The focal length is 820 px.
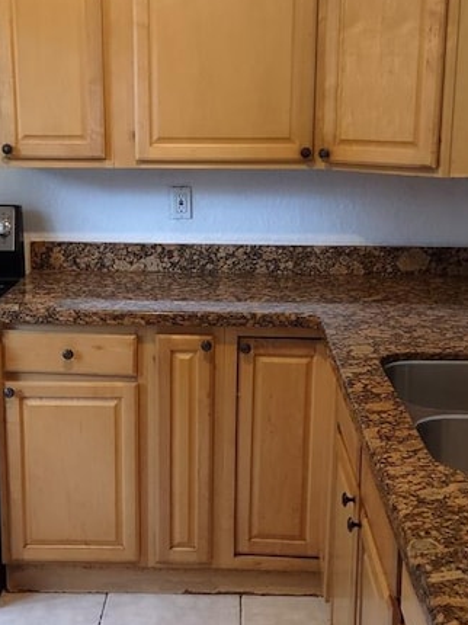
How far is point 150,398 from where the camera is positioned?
2.45m

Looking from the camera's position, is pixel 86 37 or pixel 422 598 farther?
pixel 86 37

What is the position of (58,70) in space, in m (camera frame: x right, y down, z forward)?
(-0.53, -0.74, 2.47)

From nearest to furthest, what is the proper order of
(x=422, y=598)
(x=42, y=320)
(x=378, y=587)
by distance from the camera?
(x=422, y=598)
(x=378, y=587)
(x=42, y=320)

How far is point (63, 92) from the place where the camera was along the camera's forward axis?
8.16 feet

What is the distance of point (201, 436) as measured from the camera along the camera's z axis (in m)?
2.47

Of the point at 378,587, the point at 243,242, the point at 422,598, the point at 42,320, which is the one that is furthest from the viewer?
the point at 243,242

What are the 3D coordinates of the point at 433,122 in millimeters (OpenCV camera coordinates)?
(552, -526, 2313)

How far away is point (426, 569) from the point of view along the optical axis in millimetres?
1069

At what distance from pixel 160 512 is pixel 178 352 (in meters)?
0.51

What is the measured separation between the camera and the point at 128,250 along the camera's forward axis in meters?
2.88

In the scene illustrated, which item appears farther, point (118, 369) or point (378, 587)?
point (118, 369)

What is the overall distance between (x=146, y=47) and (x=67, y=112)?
0.31 m

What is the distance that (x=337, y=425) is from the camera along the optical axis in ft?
6.93

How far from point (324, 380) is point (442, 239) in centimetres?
82

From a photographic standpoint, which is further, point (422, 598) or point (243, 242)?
point (243, 242)

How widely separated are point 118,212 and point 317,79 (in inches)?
32.9

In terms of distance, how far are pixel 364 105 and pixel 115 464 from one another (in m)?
1.30

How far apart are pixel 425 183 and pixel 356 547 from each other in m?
1.48

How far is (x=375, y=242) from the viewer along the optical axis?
290 cm

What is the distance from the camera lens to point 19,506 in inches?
98.4

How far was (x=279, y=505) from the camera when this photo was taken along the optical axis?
2.52 metres

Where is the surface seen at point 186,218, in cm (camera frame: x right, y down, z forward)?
(-17, -33, 288)
